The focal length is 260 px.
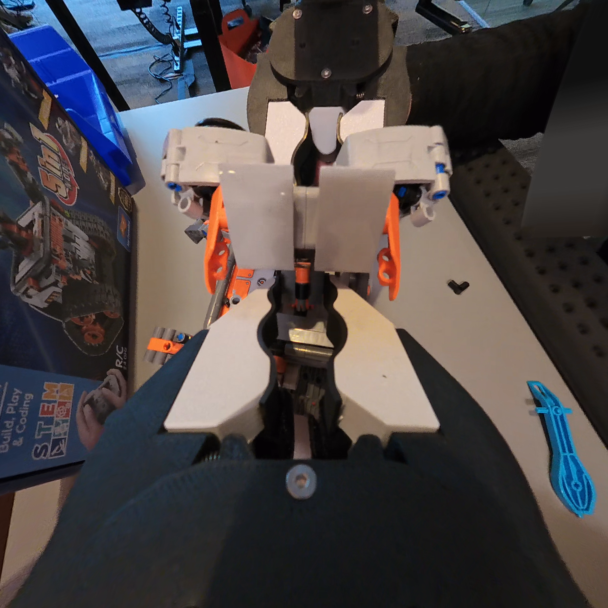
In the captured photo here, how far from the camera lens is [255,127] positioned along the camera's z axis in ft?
0.51

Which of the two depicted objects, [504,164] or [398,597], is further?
[504,164]

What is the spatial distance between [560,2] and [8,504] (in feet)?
12.27

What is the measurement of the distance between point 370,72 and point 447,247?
0.21 metres

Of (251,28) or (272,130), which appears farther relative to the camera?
(251,28)

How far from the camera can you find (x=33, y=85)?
0.22m

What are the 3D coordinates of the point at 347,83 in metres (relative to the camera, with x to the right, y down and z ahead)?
(0.025, -0.127, 0.148)

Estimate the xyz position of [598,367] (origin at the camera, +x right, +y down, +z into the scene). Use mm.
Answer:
(257, 55, 223)

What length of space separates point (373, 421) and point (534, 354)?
0.911 ft

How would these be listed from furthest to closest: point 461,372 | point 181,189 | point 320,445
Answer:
point 461,372
point 320,445
point 181,189

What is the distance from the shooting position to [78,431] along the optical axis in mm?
188

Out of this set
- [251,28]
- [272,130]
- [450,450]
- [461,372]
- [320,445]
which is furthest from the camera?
[251,28]

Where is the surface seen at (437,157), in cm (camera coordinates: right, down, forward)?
(5.2, -5.8, 10.0)

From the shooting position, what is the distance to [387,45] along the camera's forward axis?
142mm

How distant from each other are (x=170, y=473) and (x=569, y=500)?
0.973 feet

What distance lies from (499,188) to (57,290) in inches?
17.80

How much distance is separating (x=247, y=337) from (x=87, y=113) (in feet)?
1.85

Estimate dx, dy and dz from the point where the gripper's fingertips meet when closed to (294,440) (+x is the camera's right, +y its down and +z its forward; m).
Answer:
(-0.008, 0.126, 0.055)

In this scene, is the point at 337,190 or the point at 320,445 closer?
the point at 337,190

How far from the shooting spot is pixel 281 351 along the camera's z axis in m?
0.14

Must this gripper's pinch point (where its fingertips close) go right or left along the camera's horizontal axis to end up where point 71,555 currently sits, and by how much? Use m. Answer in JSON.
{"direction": "left", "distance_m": 0.040}

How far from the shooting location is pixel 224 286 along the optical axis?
15.9 centimetres

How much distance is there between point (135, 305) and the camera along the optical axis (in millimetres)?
288

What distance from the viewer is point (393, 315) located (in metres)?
0.27

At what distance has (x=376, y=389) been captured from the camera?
0.235ft

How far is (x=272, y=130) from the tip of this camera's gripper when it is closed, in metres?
0.09

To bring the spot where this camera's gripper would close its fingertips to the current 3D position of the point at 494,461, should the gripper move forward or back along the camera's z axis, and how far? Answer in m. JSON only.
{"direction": "back", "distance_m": 0.096}
